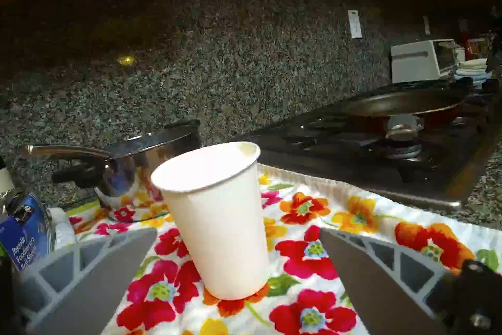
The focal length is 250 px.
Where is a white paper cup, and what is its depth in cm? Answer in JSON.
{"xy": [210, 189], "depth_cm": 15.1}
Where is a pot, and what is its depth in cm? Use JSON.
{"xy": [117, 170], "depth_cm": 33.4}
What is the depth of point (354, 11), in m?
0.94
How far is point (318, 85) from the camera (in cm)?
88.2
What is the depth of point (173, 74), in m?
0.62
